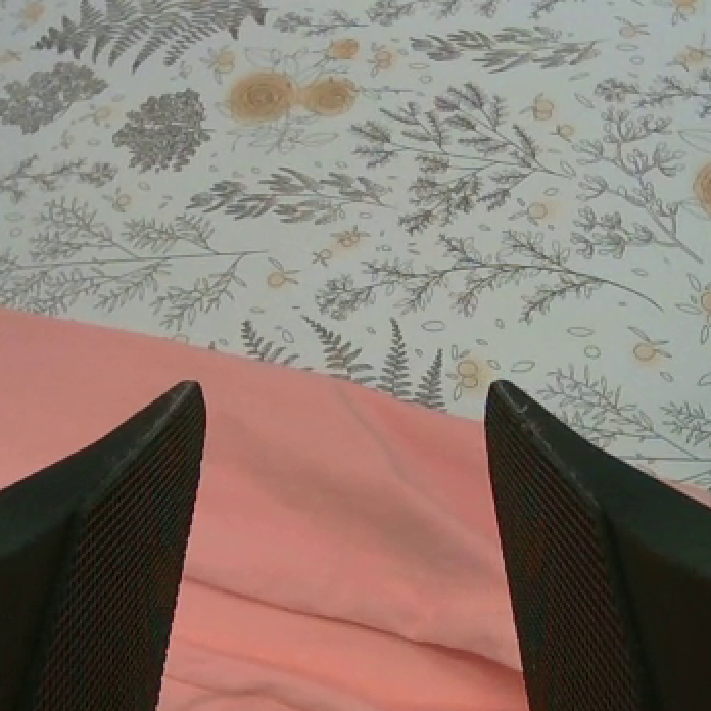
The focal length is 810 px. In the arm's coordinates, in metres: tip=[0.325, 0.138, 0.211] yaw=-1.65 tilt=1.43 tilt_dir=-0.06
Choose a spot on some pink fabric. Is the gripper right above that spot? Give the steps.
Pink fabric: pixel (346, 646)
Spot straight below the gripper: (422, 604)
Error right in the picture ≈ -0.031 m
Error up in the picture ≈ -0.013 m
Picture right, in the arm's axes = (cos(yaw), sin(yaw)) = (cos(-1.65), sin(-1.65)) = (-0.079, -0.997)
Picture up, in the arm's axes = (-sin(yaw), cos(yaw)) = (0.997, -0.079)
Move = error right × picture right + error up × picture up = -0.031 × (-0.079, -0.997) + (-0.013) × (0.997, -0.079) = (-0.011, 0.032) m
Goal = tip + move = (0.325, 0.138) + (-0.011, 0.032) = (0.314, 0.170) m
Distance to move = √((-0.011)² + 0.032²) = 0.034 m
Lined up (within 0.02 m)? 0.034 ≥ 0.02, so no
